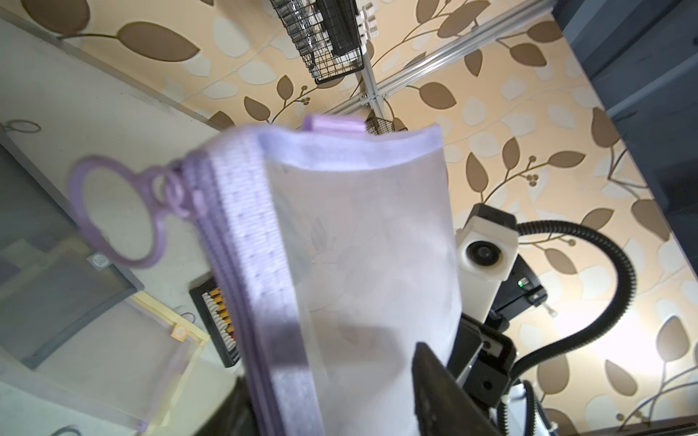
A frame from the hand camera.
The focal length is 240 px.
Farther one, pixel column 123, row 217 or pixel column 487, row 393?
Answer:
Of pixel column 123, row 217 and pixel column 487, row 393, the one farther from the camera is pixel column 123, row 217.
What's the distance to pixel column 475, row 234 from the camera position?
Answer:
The camera is separated from pixel column 475, row 234 by 0.183 m.
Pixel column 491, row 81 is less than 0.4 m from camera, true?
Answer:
no
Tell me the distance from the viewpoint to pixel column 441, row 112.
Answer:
The camera depth at pixel column 441, row 112 is 0.726 m.
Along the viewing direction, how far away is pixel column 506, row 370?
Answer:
The distance from the camera to pixel column 506, row 370 comes out to 0.195 m.
